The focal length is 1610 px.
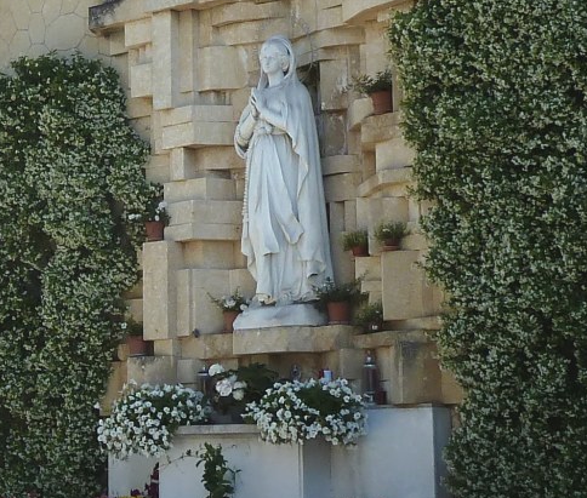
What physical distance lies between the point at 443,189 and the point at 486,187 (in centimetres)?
47

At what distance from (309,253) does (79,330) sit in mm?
2653

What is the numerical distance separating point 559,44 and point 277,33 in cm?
381

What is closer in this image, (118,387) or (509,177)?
(509,177)

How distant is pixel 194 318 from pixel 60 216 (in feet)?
6.00

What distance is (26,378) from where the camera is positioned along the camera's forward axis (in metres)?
15.9

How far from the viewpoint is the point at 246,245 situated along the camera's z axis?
14.7m

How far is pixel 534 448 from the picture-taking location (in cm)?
1203

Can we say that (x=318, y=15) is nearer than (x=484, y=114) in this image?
No

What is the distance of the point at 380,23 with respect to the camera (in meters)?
13.9

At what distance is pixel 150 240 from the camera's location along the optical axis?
15.3 meters

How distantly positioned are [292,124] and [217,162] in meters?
1.19

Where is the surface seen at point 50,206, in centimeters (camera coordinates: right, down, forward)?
(-238, -42, 1579)

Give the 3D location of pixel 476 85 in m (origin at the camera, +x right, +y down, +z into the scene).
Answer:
(1.43, -1.28, 12.59)

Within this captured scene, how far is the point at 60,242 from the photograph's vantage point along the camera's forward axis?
15762mm

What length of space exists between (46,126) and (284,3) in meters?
2.68

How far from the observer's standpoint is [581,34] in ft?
38.8

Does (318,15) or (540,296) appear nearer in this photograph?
(540,296)

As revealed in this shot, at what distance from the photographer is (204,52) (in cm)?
1531

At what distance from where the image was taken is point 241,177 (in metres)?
15.2

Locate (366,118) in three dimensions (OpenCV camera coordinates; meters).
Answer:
(0.63, -1.12, 13.83)
